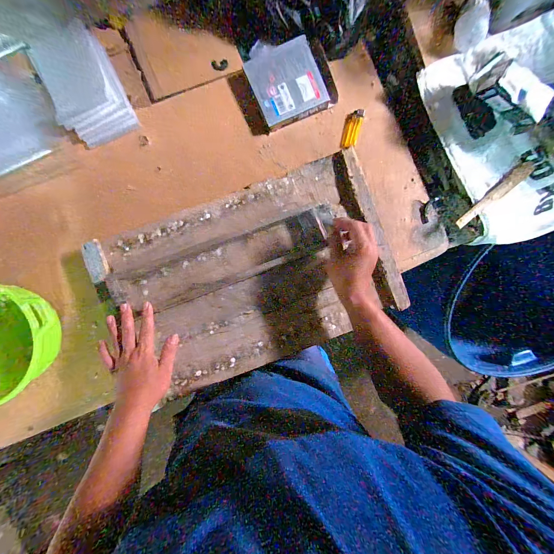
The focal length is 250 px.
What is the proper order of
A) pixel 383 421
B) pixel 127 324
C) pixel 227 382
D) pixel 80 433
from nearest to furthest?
pixel 383 421 < pixel 127 324 < pixel 227 382 < pixel 80 433

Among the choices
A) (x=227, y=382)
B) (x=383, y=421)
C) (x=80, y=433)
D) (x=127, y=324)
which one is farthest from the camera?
(x=80, y=433)

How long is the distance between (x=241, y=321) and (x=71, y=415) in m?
0.402

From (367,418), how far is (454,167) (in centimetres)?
51.5

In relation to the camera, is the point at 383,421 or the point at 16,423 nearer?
the point at 383,421

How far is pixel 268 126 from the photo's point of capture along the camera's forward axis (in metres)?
0.506

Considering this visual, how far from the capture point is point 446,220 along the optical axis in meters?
0.549

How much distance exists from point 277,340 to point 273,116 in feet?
1.476

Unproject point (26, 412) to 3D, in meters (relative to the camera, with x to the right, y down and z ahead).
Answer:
(-0.493, 0.267, 0.494)

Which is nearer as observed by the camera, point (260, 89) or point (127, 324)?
point (127, 324)

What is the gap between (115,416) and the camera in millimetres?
377

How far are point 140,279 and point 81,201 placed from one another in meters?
0.210

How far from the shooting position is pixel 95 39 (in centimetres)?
51.2

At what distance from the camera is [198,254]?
49.4cm

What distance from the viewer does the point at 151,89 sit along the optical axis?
521 millimetres

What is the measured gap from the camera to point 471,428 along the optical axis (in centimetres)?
29.6

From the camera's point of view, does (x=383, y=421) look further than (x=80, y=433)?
No

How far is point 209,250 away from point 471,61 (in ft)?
2.139

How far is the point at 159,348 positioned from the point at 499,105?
753 mm

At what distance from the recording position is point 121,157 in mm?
510

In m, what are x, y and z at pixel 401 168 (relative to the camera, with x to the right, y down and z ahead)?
(0.271, -0.238, 0.547)

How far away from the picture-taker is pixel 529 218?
56.3 cm

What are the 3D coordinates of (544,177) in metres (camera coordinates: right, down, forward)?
(0.565, -0.210, 0.530)
